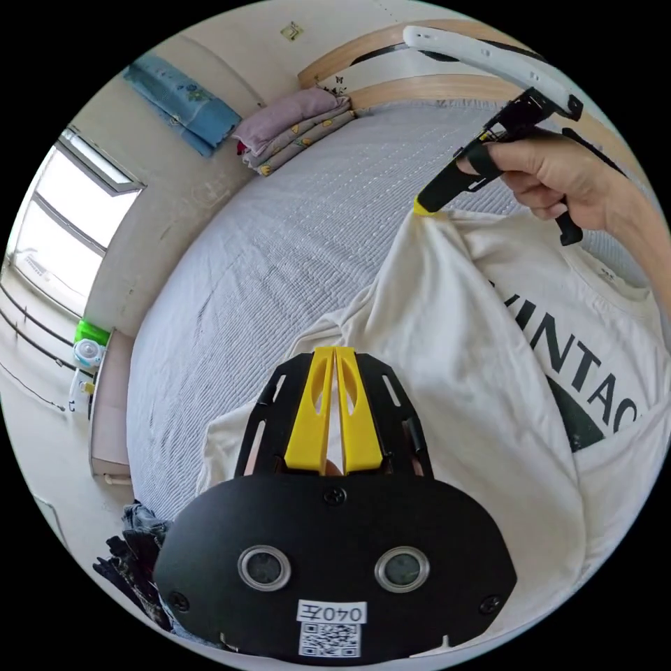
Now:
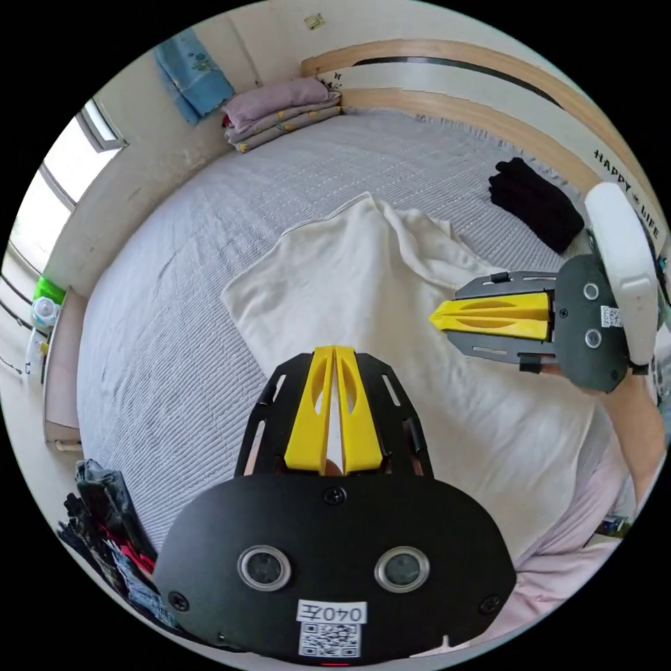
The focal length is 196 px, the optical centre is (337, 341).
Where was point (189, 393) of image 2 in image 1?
hidden
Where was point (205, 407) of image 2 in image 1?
hidden
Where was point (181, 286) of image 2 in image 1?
[223, 328]
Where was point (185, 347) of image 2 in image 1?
[235, 405]
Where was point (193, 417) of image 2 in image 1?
hidden
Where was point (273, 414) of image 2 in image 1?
on the gripper
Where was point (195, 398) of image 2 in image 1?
hidden
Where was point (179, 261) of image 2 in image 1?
[218, 298]
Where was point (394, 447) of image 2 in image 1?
on the gripper
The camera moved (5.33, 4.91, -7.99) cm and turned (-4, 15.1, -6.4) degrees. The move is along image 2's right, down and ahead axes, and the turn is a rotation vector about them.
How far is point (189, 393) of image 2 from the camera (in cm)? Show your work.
Same point in image 1: hidden, so can't triangulate
Depth: about 27.6 cm
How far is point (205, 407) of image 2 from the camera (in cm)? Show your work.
Same point in image 1: hidden, so can't triangulate
Depth: about 26.2 cm
